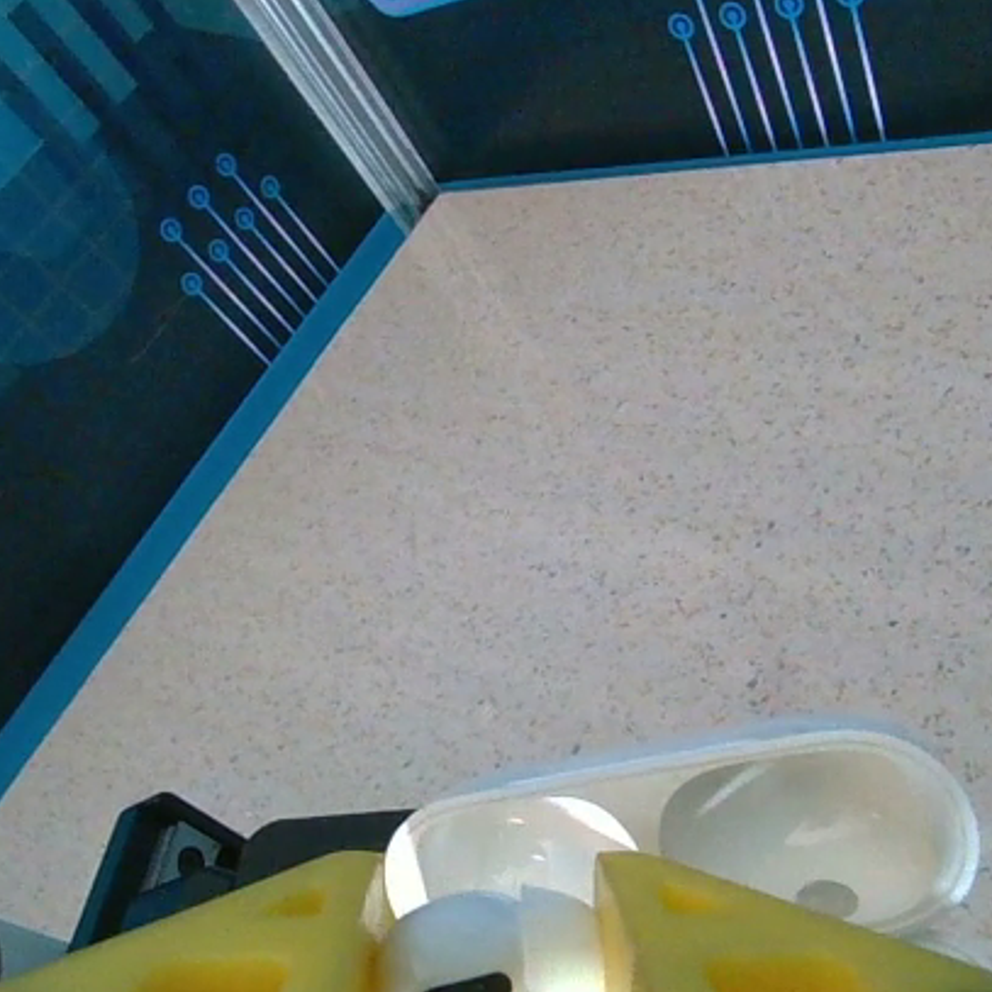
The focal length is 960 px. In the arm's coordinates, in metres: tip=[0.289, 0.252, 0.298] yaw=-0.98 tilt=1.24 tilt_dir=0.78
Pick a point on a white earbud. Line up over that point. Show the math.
White earbud: pixel (469, 981)
Spot straight below the gripper: (490, 902)
Error right in the picture ≈ 0.002 m
Error up in the picture ≈ -0.010 m
Picture right, in the arm's axes = (cos(yaw), sin(yaw)) = (cos(-0.98), sin(-0.98)) = (0.557, -0.830)
Picture up, in the arm's axes = (-sin(yaw), cos(yaw)) = (0.830, 0.557)
Move = error right × picture right + error up × picture up = 0.002 × (0.557, -0.830) + (-0.010) × (0.830, 0.557) = (-0.007, -0.007) m
Target = tip + move = (0.289, 0.252) + (-0.007, -0.007) = (0.282, 0.245) m
Length of the move = √((-0.007)² + (-0.007)²) = 0.010 m
Already lined up (within 0.02 m)? 0.010 < 0.02, so yes
